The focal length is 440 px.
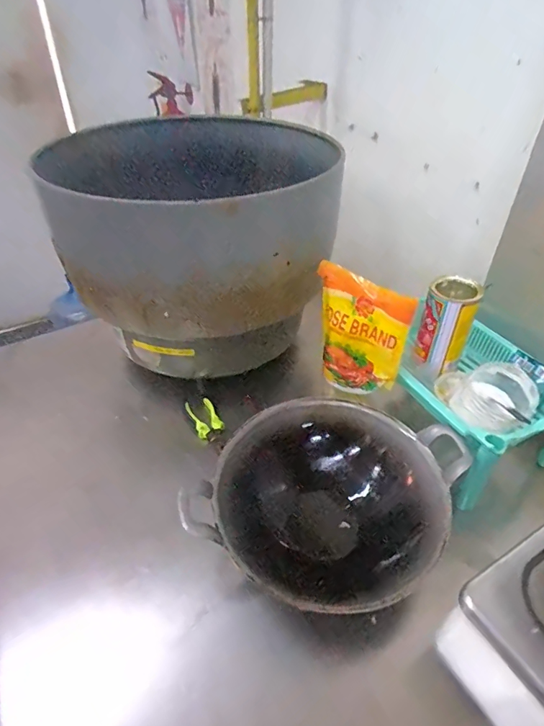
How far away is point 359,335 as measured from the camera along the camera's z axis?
615mm

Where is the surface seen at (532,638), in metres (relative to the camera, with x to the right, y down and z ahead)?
(0.230, 0.244, 0.389)

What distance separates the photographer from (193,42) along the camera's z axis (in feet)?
4.895

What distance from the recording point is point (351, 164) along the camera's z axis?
1063mm

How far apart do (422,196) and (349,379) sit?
70.8cm

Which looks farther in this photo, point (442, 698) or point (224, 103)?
point (224, 103)

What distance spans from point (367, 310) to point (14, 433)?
66.8 cm

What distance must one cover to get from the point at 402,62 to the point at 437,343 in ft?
2.301

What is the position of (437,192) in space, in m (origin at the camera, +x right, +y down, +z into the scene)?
(0.422, -0.433, 1.117)

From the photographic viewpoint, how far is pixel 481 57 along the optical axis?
3.188 ft

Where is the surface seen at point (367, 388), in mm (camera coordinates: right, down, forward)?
(142, 38, 655)

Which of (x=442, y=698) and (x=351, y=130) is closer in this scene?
(x=442, y=698)

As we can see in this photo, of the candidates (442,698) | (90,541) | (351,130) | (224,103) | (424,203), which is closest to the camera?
(442,698)

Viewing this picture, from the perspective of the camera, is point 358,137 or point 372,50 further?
point 358,137

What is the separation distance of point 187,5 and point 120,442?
145.4 centimetres

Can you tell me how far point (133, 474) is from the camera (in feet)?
2.900

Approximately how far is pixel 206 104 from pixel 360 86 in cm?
89.2

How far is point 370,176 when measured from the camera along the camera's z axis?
109.1 centimetres

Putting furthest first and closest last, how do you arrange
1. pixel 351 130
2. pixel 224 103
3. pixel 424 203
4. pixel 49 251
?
pixel 224 103
pixel 424 203
pixel 351 130
pixel 49 251

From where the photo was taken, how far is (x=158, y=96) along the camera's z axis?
1649 millimetres

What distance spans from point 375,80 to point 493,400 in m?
0.770

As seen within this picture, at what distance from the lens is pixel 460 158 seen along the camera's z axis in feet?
3.528

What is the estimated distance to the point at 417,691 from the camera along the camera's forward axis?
1.675ft
